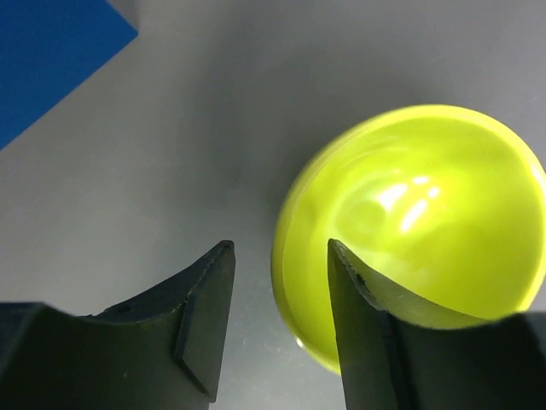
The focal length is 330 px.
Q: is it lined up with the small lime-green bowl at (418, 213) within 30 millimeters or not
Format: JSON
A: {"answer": false}
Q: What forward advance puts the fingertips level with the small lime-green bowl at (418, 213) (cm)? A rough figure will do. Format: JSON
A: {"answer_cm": 2}
